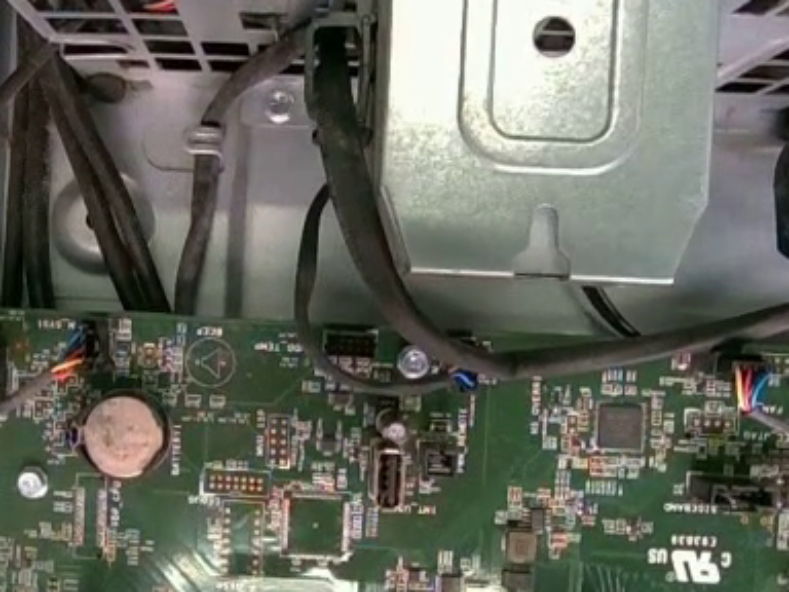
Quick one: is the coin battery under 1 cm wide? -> No
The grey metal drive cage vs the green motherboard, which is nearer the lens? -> grey metal drive cage
